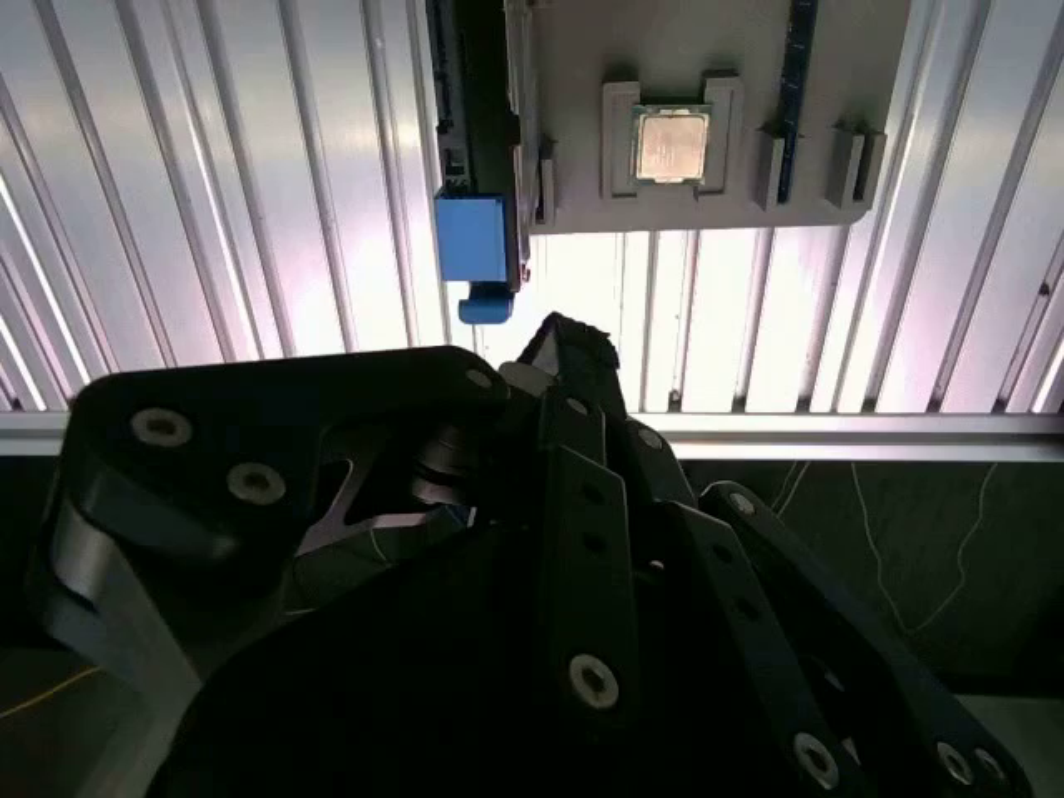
What's the grasp width for the small square CPU chip? [cm]

3.5 centimeters.

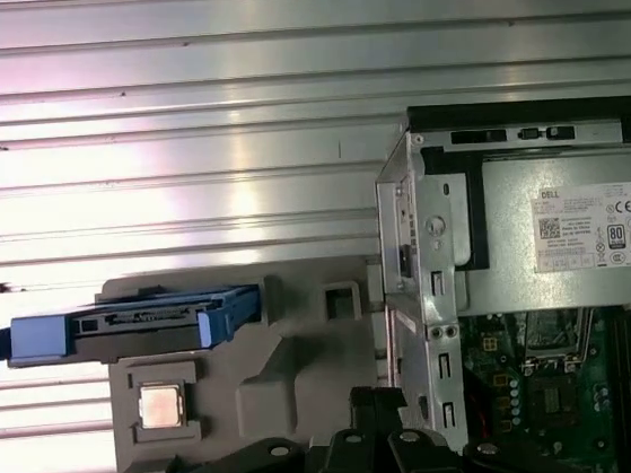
What's the grasp width for the small silver CPU chip? [cm]

3.4 centimeters.

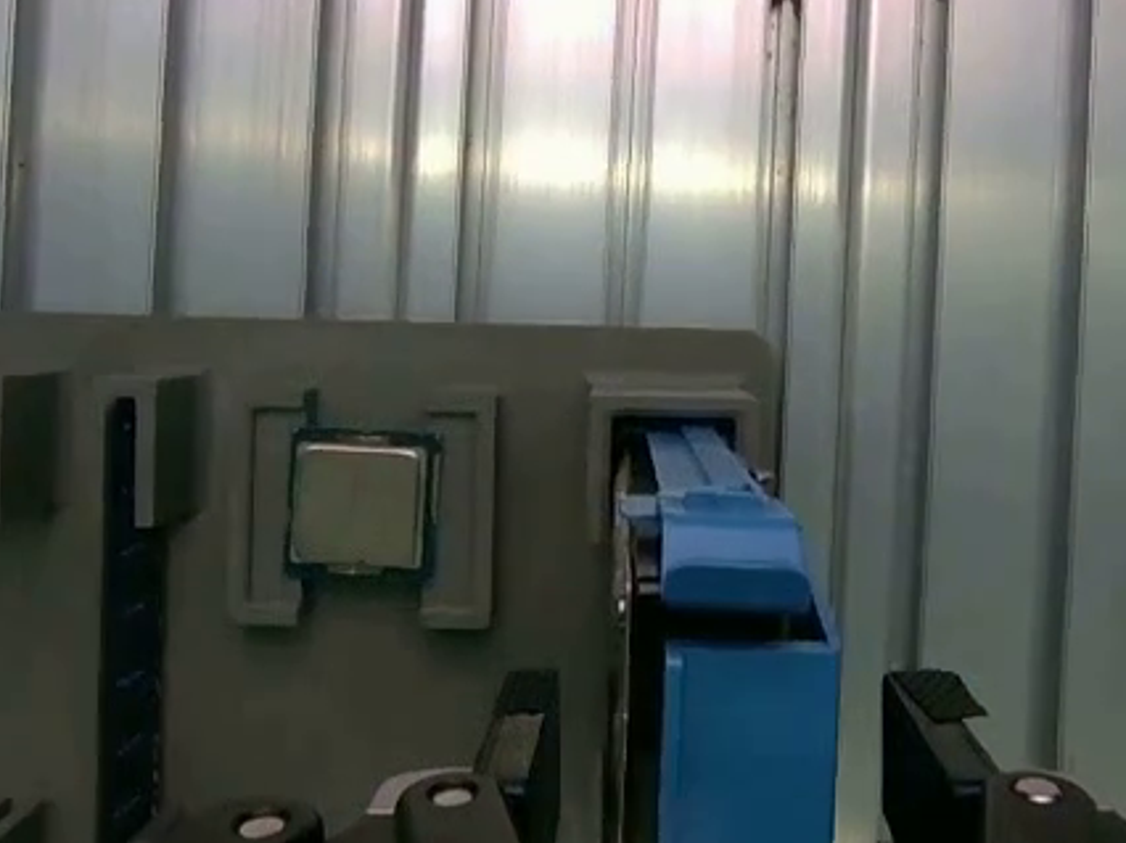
What's the grasp width for the square silver CPU chip? [cm]

3.4 centimeters.

